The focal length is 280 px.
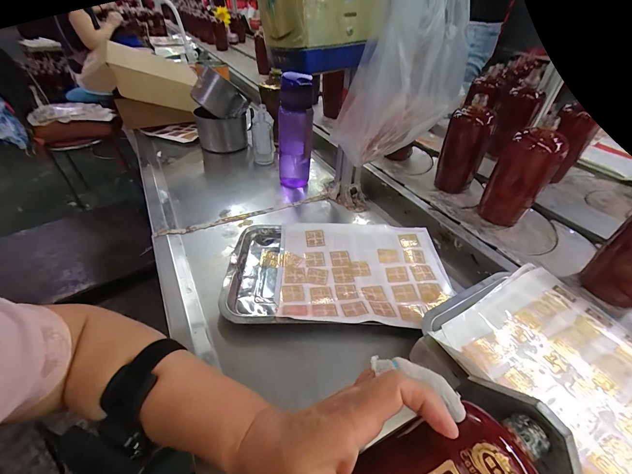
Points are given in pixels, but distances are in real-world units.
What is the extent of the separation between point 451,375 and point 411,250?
23.2 cm

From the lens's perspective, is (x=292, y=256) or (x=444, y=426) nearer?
(x=444, y=426)

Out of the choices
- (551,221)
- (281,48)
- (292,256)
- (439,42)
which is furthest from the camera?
(551,221)

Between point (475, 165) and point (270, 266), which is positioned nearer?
point (270, 266)

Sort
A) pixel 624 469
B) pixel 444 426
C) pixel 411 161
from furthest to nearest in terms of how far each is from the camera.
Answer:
pixel 411 161 → pixel 624 469 → pixel 444 426

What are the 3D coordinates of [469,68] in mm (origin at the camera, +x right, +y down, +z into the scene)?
(700, -766, 1288)

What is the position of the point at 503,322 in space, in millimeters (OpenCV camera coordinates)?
(228, 104, 345)

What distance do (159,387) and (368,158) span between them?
15.55 inches

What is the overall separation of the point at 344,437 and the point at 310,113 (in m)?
0.545

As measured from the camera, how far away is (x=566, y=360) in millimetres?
313

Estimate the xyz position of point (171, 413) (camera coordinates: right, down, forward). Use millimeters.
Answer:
(-111, 136, 217)

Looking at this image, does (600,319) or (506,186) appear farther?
(506,186)

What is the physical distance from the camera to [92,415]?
0.770 feet

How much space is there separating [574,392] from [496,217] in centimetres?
34.1

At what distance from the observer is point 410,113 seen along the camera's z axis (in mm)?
391

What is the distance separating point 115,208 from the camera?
1.463m

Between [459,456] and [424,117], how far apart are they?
37.8 centimetres

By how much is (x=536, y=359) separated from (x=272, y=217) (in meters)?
0.464

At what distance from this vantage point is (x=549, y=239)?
50.8cm

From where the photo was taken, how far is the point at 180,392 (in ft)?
0.733

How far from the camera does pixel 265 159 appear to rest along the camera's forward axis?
2.394ft

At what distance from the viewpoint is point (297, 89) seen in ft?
1.753

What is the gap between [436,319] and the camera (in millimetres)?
335
